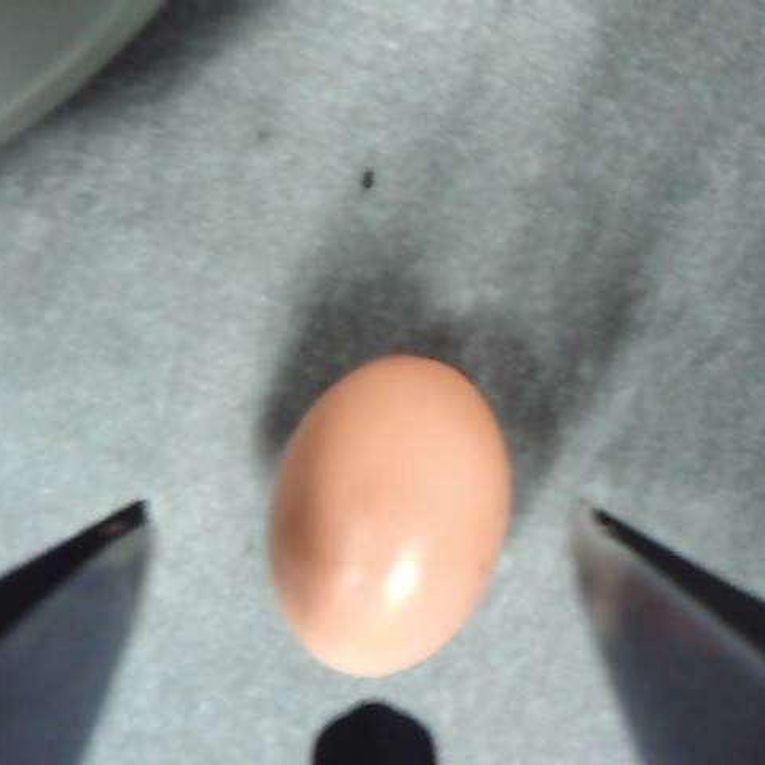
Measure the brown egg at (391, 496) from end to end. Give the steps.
Physical size ≈ 5.8 cm
Edges: (362, 674), (415, 358)
Apparent size = √((415 - 362)² + (674 - 358)²) = 320 px
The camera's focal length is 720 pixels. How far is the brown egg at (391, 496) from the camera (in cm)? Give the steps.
Depth = focal length · physical size / apparent size = 720 · 5.8 / 320 = 13.1 cm
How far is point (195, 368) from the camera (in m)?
0.16
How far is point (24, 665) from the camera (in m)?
0.09
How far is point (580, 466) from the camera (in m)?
0.15
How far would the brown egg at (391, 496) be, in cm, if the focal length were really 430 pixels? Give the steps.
Depth = focal length · physical size / apparent size = 430 · 5.8 / 320 = 7.8 cm
